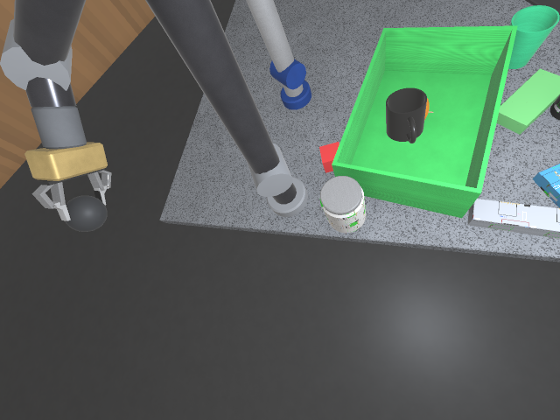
> Report the depth value at the cup at (531, 40). Use centimeters.
57.9 centimeters.
> Where along the depth axis is the mug at (405, 120), counting from the camera? Use centimeters.
54.3 centimeters.
> For the cube at (328, 155) and the jar at (343, 204), whose distance to the camera is larger?
The cube.
> Based on this photo, what's the distance between the jar at (343, 204) and the mug at (405, 120)? Use centimeters.
20.6 centimeters.
> Measure the straight-line distance from pixel (17, 362) to the cup at (531, 40). Use centimeters.
266.4 centimeters.
> How far off is the cube at (328, 155) from pixel (460, 155)? Use centimeters.
28.6 centimeters.
> What's the distance to pixel (444, 177) from the camera position? Use centimeters.
60.7 centimeters.
> Estimate the camera's range to pixel (436, 332). Use centimeters.
108.8 centimeters.
